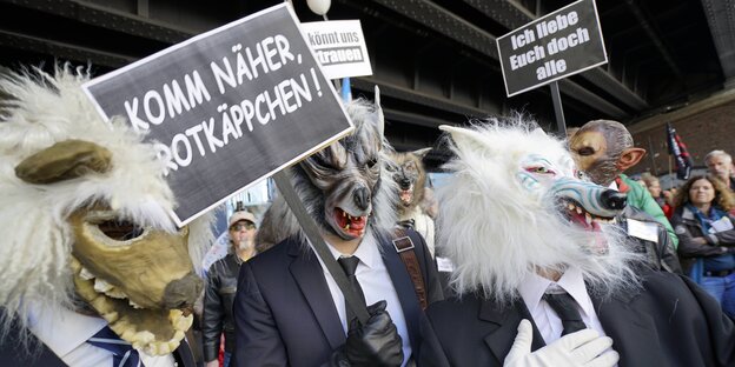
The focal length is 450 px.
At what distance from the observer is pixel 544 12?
23.2 feet

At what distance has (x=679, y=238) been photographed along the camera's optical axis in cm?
408

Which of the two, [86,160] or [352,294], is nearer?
[86,160]

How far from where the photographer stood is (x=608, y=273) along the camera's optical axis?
1412 millimetres

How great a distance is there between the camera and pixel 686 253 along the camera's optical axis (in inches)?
156

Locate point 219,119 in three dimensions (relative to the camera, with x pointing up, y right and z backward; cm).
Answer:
(19, -45, -135)

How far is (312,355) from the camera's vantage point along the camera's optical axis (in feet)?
5.27

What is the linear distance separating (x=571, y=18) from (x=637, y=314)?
2339 millimetres

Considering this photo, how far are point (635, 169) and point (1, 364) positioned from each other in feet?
56.0

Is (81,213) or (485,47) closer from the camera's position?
(81,213)

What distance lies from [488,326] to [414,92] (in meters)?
6.08

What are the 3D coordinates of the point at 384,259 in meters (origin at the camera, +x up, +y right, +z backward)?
(-0.33, 0.07, -1.92)

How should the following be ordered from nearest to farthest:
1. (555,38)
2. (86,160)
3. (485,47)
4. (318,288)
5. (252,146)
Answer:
(86,160) < (252,146) < (318,288) < (555,38) < (485,47)

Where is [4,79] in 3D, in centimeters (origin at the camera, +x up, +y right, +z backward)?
(31, -109, -134)

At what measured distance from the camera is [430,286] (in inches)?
76.2

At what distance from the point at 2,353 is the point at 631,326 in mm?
1715

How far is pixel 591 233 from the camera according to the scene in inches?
55.2

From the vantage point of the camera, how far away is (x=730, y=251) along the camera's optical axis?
12.8 ft

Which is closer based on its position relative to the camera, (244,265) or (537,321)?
(537,321)

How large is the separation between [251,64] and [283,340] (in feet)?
3.23

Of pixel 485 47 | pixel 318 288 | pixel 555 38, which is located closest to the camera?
pixel 318 288

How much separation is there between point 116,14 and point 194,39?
10.3ft

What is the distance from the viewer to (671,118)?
530 inches
